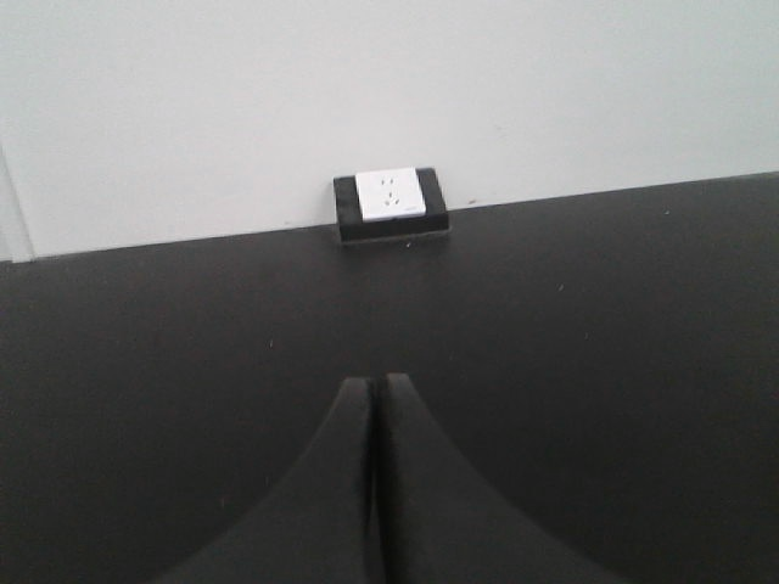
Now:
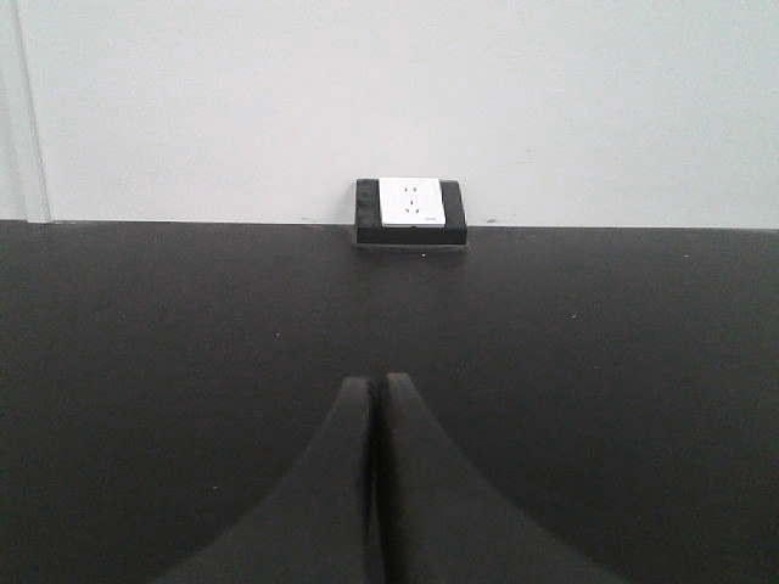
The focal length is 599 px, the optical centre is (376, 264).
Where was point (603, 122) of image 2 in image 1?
[570, 90]
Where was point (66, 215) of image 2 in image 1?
[49, 251]
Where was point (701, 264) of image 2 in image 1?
[683, 219]
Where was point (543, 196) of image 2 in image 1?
[520, 171]
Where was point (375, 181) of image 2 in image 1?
[352, 178]
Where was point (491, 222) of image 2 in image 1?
[471, 203]
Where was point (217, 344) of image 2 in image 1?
[210, 361]
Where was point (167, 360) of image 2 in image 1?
[162, 383]
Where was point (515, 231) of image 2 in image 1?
[497, 210]
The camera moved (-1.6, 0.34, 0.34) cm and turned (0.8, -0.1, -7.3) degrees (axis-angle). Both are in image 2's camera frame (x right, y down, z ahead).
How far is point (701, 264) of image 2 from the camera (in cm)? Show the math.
Same point in image 1: (683, 219)
Lens distortion: small
Without the rotation = (683, 219) rotated by (-0.8, 0.1, 7.3) degrees = (687, 267)
Shift in x = 687 − 701 = -14 px
Pixels from centre = 687 − 376 = 311 px
Depth = (focal length × move right − pixels from centre × move ahead) ÷ shift = (599 × (-1.6) − 311 × 0.34) ÷ (-14) = (-958.4 − 105.74) ÷ (-14) = -1064.14 ÷ (-14) = 76.0 cm
